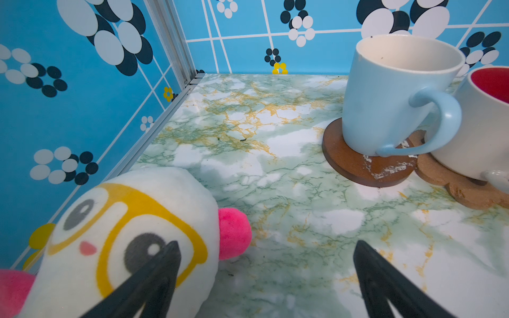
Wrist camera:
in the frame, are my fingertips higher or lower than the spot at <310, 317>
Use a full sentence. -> The fingertips are higher in the frame.
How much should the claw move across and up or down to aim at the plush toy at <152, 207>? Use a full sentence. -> To point right at the plush toy at <152, 207>, I need to shift 7.3 centimeters to the left and 0.3 centimeters up.
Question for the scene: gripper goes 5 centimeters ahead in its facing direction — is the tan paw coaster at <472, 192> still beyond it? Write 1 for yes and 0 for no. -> 1
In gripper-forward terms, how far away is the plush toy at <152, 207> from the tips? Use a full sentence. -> The axial distance from the jaws to the plush toy at <152, 207> is 2.6 centimeters.
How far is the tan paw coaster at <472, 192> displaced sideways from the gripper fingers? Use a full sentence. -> The lateral move that lines the hand up with the tan paw coaster at <472, 192> is 22.3 centimeters to the right.
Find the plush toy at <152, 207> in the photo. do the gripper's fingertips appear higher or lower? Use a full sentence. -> The gripper's fingertips are lower in the photo.
